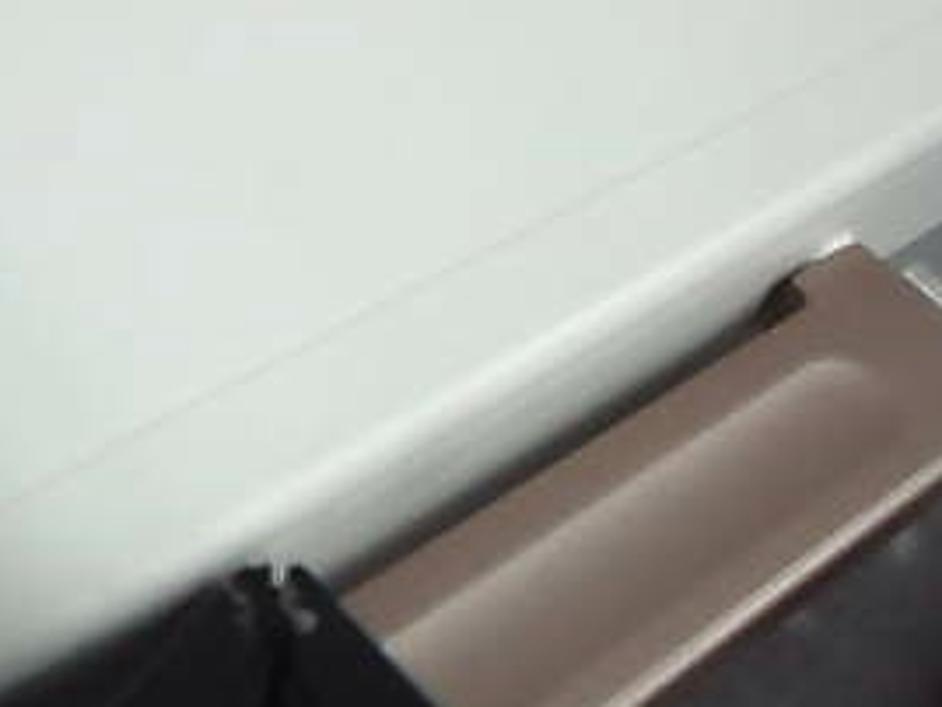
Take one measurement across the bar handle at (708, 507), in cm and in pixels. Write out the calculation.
True span ≈ 2.5 cm
Opposite edges: (638, 409), (778, 606)
Span in the image = sqrt((778 - 638)^2 + (606 - 409)^2) = 242 px
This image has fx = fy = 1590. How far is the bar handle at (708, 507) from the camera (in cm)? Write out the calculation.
Distance = focal length * true span / span in the image = 1590 * 2.5 / 242 = 16.4 cm
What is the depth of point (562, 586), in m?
0.152
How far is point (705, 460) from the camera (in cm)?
16.4
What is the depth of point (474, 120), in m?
0.171
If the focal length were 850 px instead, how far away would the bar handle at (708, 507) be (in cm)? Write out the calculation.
Distance = focal length * true span / span in the image = 850 * 2.5 / 242 = 8.8 cm
